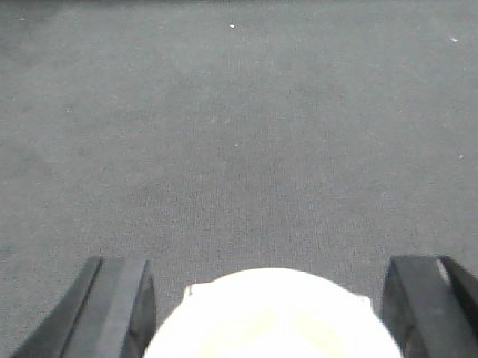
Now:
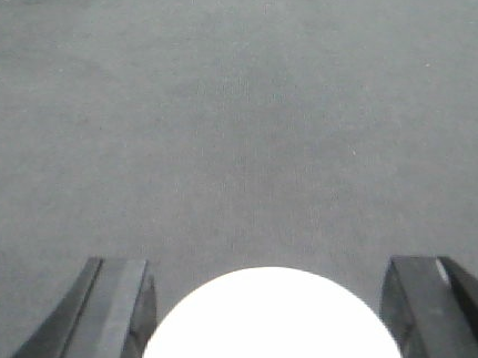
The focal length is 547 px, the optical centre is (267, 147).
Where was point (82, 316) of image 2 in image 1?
on the gripper
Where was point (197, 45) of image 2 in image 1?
[169, 109]
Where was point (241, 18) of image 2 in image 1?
[220, 70]
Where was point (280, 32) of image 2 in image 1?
[265, 90]
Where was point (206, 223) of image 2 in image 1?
out of view
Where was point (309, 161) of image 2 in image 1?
hidden
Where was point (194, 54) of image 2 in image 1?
[165, 122]
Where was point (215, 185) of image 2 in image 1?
hidden
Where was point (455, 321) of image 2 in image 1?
on the gripper
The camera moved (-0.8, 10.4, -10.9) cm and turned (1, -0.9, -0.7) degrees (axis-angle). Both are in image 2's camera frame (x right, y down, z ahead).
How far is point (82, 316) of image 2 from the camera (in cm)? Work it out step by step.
In image 1: it moves with the camera, so can't triangulate
Depth ≈ 9.3 cm
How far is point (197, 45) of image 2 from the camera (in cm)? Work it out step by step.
In image 1: (169, 109)
Lens distortion: small
With the camera's turn undone = (169, 109) rotated by (-1, 0.9, 0.7) degrees = (178, 118)
Disparity in y = 118 − 45 = 73 px
Pixels from centre = 118 − 147 = -29 px
Depth = (focal length × move down − pixels from centre × move ahead) / disparity = (547 × 10.4 − (-29) × (-10.9)) / 73 = (5688.8 − 316.1) / 73 = 5372.7 / 73 = 73.6 cm
